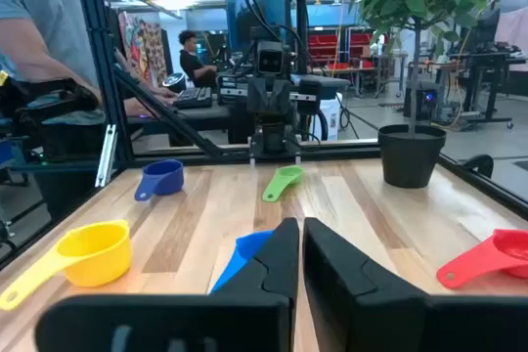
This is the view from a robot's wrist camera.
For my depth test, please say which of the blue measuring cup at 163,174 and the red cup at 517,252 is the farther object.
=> That would be the blue measuring cup.
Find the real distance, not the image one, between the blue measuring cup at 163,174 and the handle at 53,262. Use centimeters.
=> About 28.2 centimeters apart.
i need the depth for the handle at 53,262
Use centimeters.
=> Maybe 33.7 centimeters.
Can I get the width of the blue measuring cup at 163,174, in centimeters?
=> Best guess: 8.5 centimeters.
